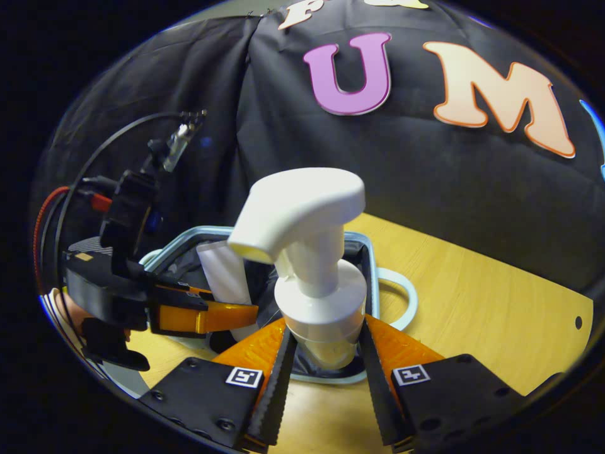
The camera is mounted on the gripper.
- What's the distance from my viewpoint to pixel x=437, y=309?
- roughly 0.283 m
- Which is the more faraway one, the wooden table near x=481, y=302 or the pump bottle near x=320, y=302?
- the wooden table
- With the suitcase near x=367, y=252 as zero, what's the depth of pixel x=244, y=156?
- roughly 0.565 m
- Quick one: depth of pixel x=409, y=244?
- roughly 0.466 m
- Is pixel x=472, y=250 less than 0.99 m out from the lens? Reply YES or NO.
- YES
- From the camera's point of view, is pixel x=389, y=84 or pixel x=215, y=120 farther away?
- pixel x=215, y=120
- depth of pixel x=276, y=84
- roughly 0.631 m
